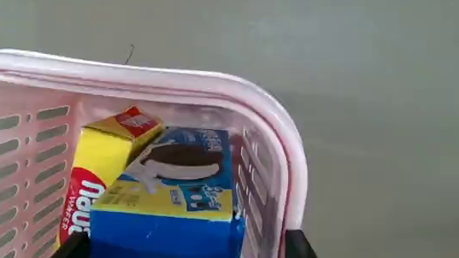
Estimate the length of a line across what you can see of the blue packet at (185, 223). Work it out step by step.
Actual size ≈ 6.4 cm
Endpoints: (91, 223), (244, 223)
Size in pixels = 244 - 91 = 153 px
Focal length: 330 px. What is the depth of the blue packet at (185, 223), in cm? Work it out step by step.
Distance from the camera = focal length × actual size / size in pixels = 330 × 6.4 / 153 = 13.8 cm
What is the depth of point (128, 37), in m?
0.299
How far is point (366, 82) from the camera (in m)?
0.296
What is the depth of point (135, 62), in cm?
30.1
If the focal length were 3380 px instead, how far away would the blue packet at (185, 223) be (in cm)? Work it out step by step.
Distance from the camera = focal length × actual size / size in pixels = 3380 × 6.4 / 153 = 141.4 cm
